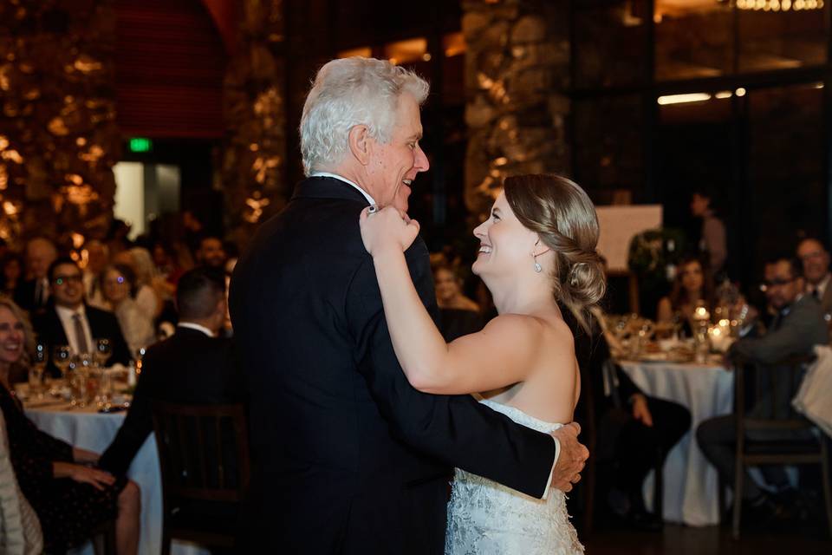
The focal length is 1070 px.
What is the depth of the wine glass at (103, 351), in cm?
498.8
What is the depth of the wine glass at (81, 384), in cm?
471.5
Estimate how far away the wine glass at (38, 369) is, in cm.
487.9
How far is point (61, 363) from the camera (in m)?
4.816
